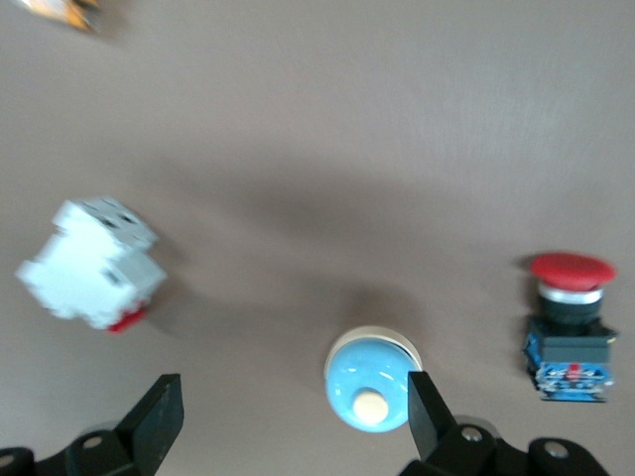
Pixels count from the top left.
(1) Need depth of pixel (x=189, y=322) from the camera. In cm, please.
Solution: 28.2cm.
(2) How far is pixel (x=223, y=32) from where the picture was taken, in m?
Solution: 0.232m.
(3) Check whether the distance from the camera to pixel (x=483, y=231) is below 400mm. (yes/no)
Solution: Yes.
